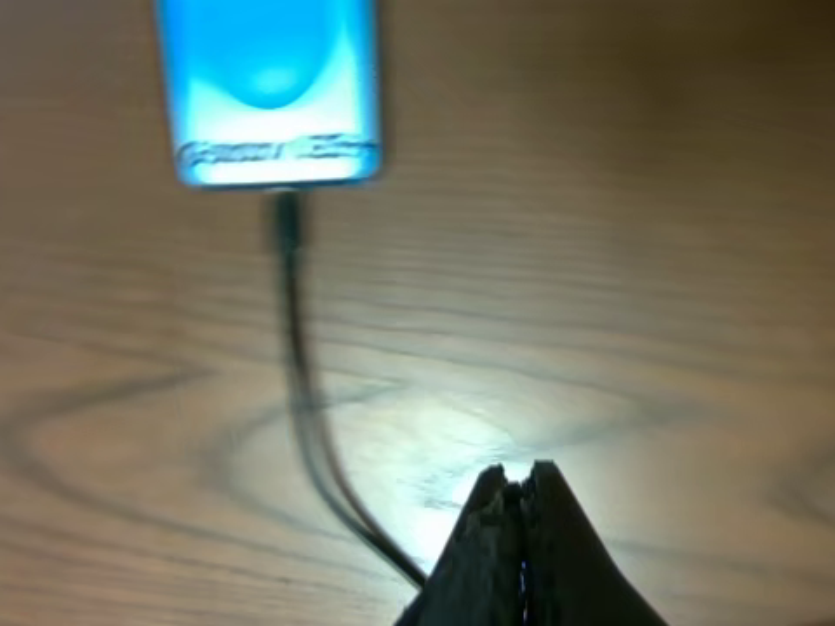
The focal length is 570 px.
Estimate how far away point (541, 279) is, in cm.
21.4
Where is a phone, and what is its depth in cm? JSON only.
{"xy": [270, 59], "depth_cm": 20.1}
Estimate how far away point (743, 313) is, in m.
0.210
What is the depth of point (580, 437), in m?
0.223
